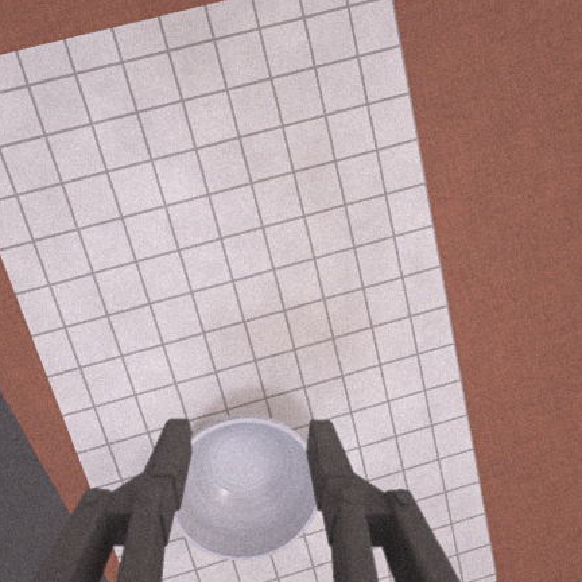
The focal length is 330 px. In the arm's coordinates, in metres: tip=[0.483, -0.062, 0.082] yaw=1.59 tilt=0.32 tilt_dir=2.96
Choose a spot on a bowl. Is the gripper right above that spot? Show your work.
Bowl: pixel (245, 488)
Where the gripper would land: (238, 351)
Gap right in the image ≈ 0.006 m
Gap up in the image ≈ -0.120 m
Image right, in the arm's axes = (cos(yaw), sin(yaw)) = (cos(1.59), sin(1.59)) = (-0.019, 1.000)
Image up, in the arm's axes = (-sin(yaw), cos(yaw)) = (-1.000, -0.019)
Move = gap right × image right + gap up × image up = 0.006 × (-0.019, 1.000) + (-0.120) × (-1.000, -0.019) = (0.120, 0.008) m
Target = tip + move = (0.483, -0.062) + (0.120, 0.008) = (0.603, -0.054) m
Distance to move = √(0.120² + 0.008²) = 0.120 m
Lined up (within 0.02 m)? 0.120 ≥ 0.02, so no
